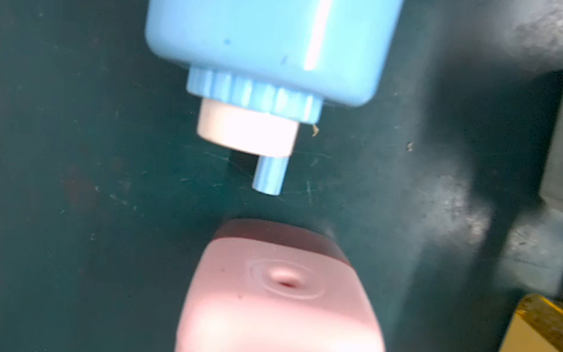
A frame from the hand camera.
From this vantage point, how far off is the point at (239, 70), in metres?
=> 0.084 metres or so.
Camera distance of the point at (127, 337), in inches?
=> 6.9 inches.
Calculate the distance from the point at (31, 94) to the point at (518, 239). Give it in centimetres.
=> Roughly 21.0 centimetres.
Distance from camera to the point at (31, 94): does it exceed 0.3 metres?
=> No
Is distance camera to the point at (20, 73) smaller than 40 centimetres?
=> Yes
